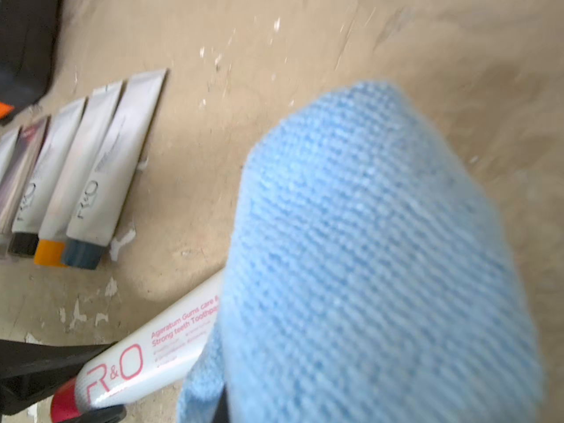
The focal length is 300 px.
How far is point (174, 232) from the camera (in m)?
0.22
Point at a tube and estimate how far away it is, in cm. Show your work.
Pixel: (102, 195)
Endpoints: (78, 266), (143, 73)
Size in pixels = √((143 - 78)² + (266 - 73)²) = 204 px
Actual size ≈ 17.0 cm
Depth = focal length × actual size / size in pixels = 300 × 17.0 / 204 = 25.0 cm
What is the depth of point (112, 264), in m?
0.25
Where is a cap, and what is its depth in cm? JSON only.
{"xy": [81, 254], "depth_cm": 22.8}
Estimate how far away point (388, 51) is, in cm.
18.0
